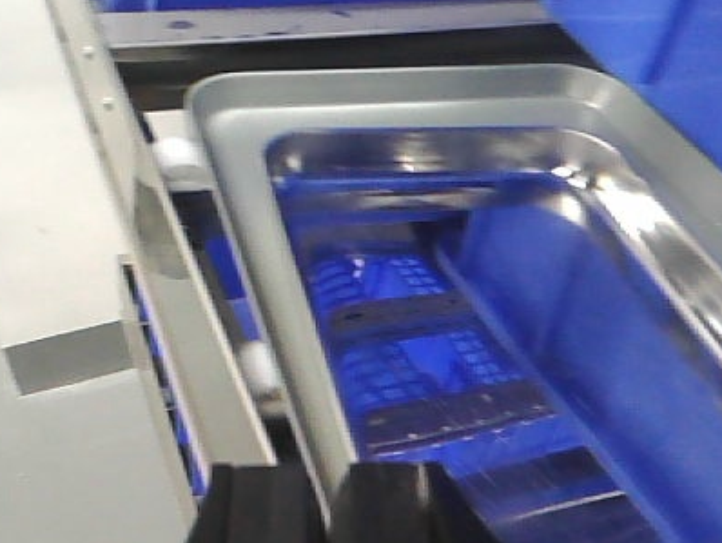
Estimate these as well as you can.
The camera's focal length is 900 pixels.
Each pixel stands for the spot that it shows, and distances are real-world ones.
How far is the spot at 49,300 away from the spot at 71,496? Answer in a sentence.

The spot at 71,496 lies at a distance from the spot at 49,300 of about 0.269 m.

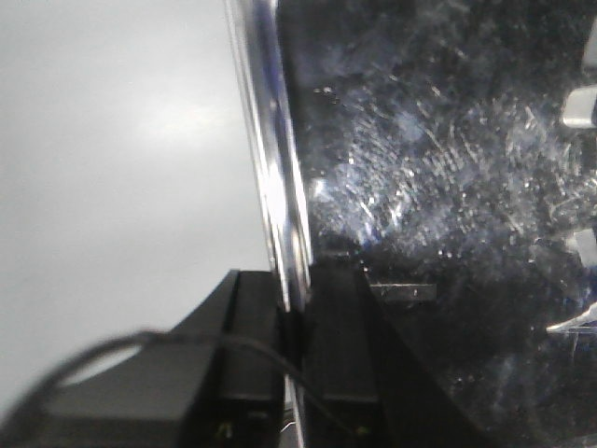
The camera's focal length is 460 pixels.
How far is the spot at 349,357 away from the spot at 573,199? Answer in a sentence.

The spot at 573,199 lies at a distance from the spot at 349,357 of about 0.114 m.

